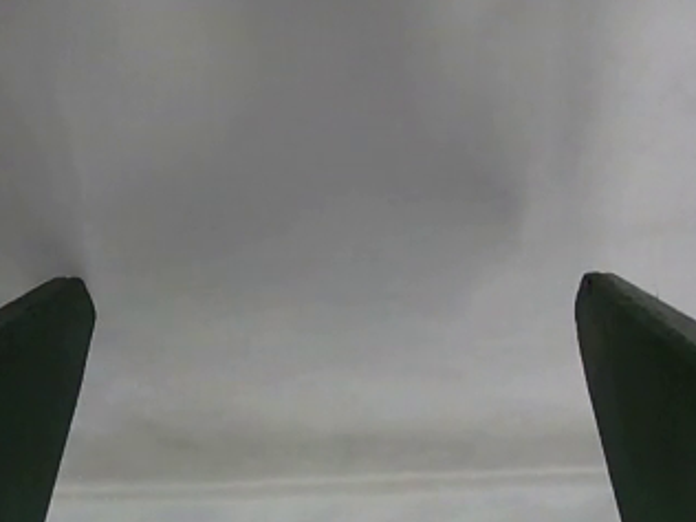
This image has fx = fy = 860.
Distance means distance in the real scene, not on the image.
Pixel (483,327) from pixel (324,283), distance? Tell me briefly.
Going straight from pixel (483,327) to pixel (324,283) covers 36 millimetres.

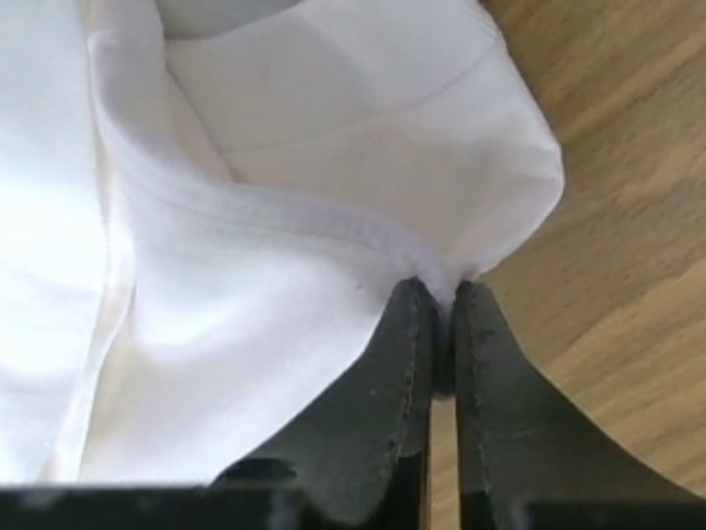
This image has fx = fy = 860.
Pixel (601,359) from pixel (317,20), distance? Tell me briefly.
Going straight from pixel (601,359) to pixel (317,20) covers 100 millimetres.

